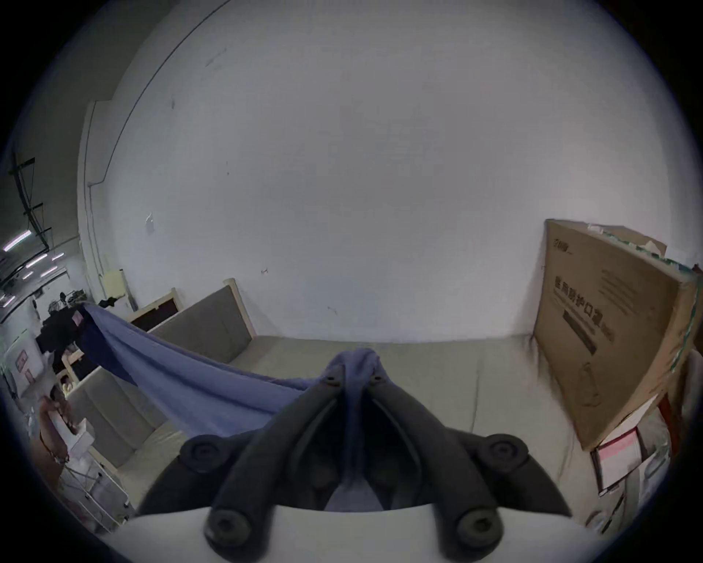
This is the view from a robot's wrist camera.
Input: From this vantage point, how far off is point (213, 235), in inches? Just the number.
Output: 40.0
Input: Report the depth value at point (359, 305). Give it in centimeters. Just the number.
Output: 89.4
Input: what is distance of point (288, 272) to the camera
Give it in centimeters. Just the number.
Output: 94.3
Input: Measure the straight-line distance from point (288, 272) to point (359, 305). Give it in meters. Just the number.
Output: 0.366
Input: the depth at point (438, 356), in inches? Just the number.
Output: 29.4
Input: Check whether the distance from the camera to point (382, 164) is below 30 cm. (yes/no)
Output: No.
